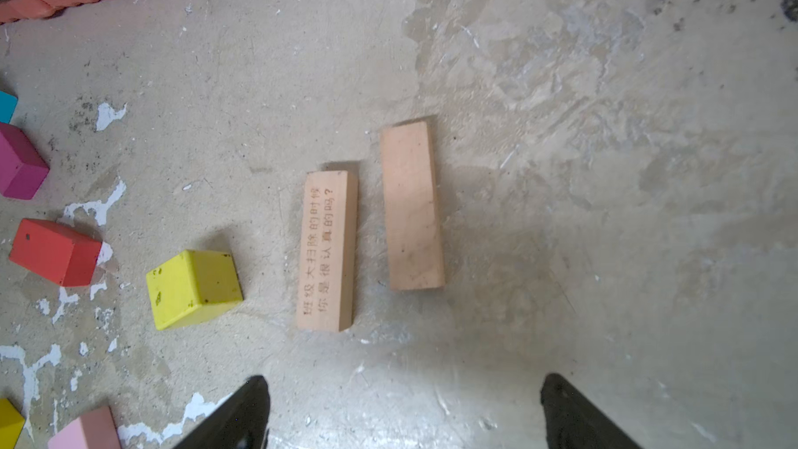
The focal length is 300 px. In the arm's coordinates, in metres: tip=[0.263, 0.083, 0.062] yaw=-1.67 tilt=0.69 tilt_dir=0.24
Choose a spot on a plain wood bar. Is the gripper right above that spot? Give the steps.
Plain wood bar: at (411, 204)
Where the gripper would land: (428, 354)
Error right in the picture ≈ -0.004 m
Error up in the picture ≈ 0.067 m
Picture right, in the arm's axes = (cos(yaw), sin(yaw)) = (cos(-1.67), sin(-1.67)) = (-0.099, -0.995)
Picture up, in the arm's axes = (-sin(yaw), cos(yaw)) = (0.995, -0.099)
Move = error right * picture right + error up * picture up = -0.004 * (-0.099, -0.995) + 0.067 * (0.995, -0.099) = (0.067, -0.003) m
Goal = tip + move = (0.263, 0.083) + (0.067, -0.003) = (0.330, 0.080) m
Length of the move = sqrt(0.067^2 + (-0.003)^2) = 0.067 m
Lined up (within 0.02 m)? 0.067 >= 0.02, so no
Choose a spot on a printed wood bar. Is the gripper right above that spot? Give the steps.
Printed wood bar: at (326, 250)
Where the gripper would land: (428, 354)
Error right in the picture ≈ -0.047 m
Error up in the picture ≈ 0.048 m
Picture right, in the arm's axes = (cos(yaw), sin(yaw)) = (cos(-1.67), sin(-1.67)) = (-0.099, -0.995)
Picture up, in the arm's axes = (-sin(yaw), cos(yaw)) = (0.995, -0.099)
Move = error right * picture right + error up * picture up = -0.047 * (-0.099, -0.995) + 0.048 * (0.995, -0.099) = (0.052, 0.042) m
Goal = tip + move = (0.263, 0.083) + (0.052, 0.042) = (0.315, 0.125) m
Length of the move = sqrt(0.052^2 + 0.042^2) = 0.067 m
Lined up (within 0.02 m)? 0.067 >= 0.02, so no
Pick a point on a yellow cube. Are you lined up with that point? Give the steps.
Yellow cube: at (192, 288)
Where the gripper would land: (428, 354)
Error right in the picture ≈ -0.112 m
Error up in the picture ≈ 0.030 m
Picture right, in the arm's axes = (cos(yaw), sin(yaw)) = (cos(-1.67), sin(-1.67)) = (-0.099, -0.995)
Picture up, in the arm's axes = (-sin(yaw), cos(yaw)) = (0.995, -0.099)
Move = error right * picture right + error up * picture up = -0.112 * (-0.099, -0.995) + 0.030 * (0.995, -0.099) = (0.041, 0.108) m
Goal = tip + move = (0.263, 0.083) + (0.041, 0.108) = (0.304, 0.191) m
Length of the move = sqrt(0.041^2 + 0.108^2) = 0.116 m
Lined up (within 0.02 m)? 0.116 >= 0.02, so no
